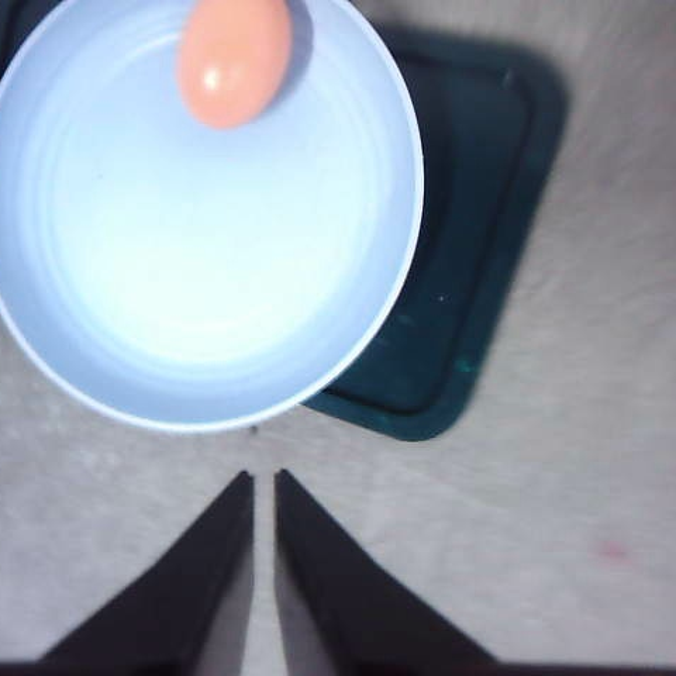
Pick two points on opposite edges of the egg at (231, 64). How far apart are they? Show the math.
True span ≈ 4.5 cm
Opposite edges: (178, 64), (288, 64)
Span in pixels = 288 - 178 = 110 px
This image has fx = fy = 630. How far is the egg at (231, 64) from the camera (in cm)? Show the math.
Distance from the camera = focal length * true span / span in pixels = 630 * 4.5 / 110 = 25.8 cm
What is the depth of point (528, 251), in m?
0.277
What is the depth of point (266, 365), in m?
0.288
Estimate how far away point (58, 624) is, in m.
0.330
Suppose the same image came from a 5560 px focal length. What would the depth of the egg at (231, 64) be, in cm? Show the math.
Distance from the camera = focal length * true span / span in pixels = 5560 * 4.5 / 110 = 227.5 cm
